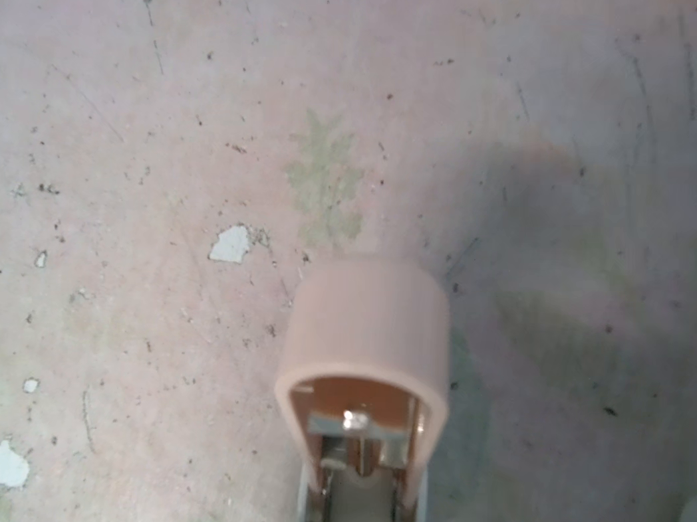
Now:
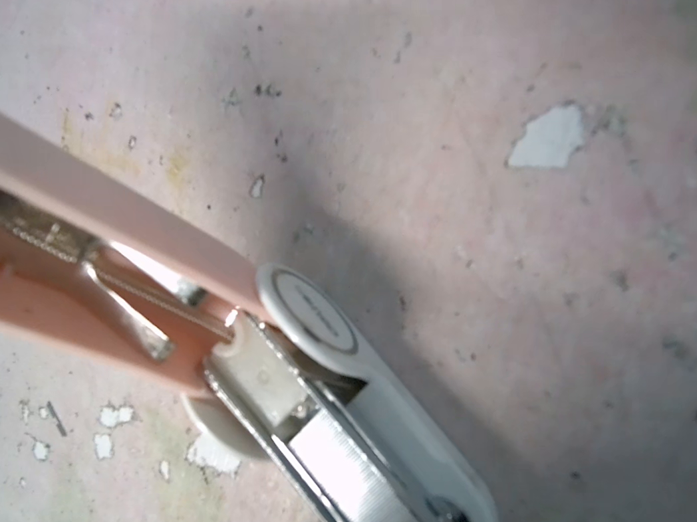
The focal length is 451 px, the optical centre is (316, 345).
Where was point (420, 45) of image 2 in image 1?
[156, 175]
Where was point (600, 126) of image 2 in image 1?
[257, 240]
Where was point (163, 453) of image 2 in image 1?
out of view
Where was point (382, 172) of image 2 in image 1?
[133, 256]
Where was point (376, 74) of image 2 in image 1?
[127, 189]
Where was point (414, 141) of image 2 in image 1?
[153, 237]
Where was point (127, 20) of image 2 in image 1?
out of view
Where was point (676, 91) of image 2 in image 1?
[291, 225]
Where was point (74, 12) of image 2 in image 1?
out of view
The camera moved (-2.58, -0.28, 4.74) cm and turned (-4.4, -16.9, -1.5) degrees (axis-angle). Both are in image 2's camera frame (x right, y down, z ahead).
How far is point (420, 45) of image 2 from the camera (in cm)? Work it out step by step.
In image 1: (156, 175)
Lens distortion: small, but non-square pixels can throw off triangulation
Depth by eye ≈ 8.6 cm
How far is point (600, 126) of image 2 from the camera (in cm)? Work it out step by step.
In image 1: (257, 240)
Lens distortion: small, but non-square pixels can throw off triangulation
Depth by eye ≈ 7.4 cm
